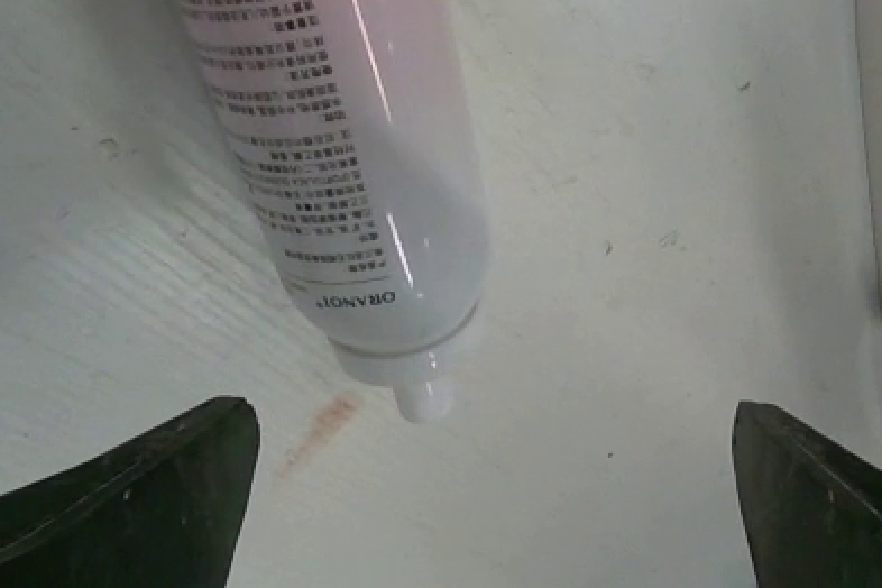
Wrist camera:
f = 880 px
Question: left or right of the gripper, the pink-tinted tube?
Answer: left

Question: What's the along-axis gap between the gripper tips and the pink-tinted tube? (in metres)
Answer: 0.04

